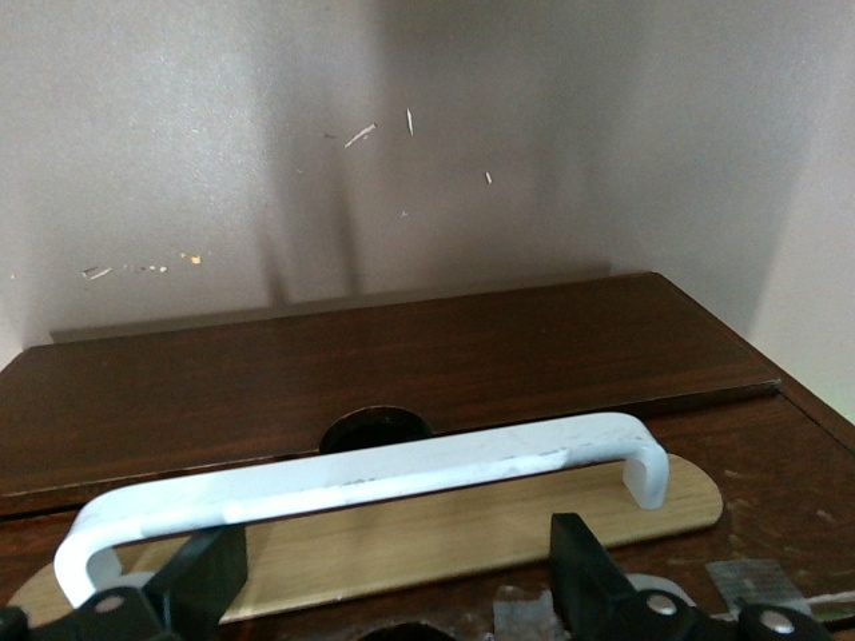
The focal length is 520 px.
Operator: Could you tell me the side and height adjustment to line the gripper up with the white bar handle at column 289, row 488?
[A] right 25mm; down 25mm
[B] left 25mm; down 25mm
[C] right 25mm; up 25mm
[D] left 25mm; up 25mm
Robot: D
